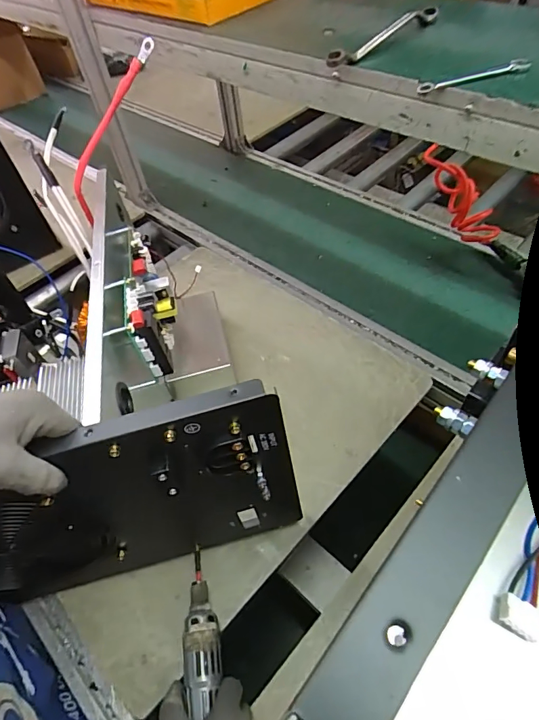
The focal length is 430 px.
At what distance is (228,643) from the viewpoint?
1.792ft

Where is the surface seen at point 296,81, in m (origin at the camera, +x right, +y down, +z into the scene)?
(0.038, -0.394, 0.612)

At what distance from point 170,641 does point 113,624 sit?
0.264 ft

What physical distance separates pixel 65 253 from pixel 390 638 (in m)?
1.088

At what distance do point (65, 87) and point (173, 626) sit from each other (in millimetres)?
1970

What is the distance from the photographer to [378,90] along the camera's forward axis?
0.526 m

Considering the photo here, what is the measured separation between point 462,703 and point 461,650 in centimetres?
2.3

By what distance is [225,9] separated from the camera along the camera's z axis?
2.275 ft

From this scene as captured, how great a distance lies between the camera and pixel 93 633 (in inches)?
20.95

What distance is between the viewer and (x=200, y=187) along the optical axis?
116.8 cm

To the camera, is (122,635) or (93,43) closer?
(122,635)

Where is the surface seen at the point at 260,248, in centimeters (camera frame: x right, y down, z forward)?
(-2.1, -25.7, 99.6)

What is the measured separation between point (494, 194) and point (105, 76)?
951 mm

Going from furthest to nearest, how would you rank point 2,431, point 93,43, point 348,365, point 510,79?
point 93,43 > point 348,365 > point 510,79 > point 2,431

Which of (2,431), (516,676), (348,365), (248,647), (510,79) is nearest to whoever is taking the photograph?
(516,676)

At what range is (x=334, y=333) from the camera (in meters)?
0.790

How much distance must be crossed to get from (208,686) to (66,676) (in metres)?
0.192

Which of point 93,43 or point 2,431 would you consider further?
point 93,43

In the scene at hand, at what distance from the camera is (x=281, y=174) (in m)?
1.184

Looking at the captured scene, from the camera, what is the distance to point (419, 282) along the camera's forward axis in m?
0.868

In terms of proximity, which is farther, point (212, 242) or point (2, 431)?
point (212, 242)

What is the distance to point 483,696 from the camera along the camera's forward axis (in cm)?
22.0

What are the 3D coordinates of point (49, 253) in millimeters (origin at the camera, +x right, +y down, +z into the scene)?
(-508, -245, 998)
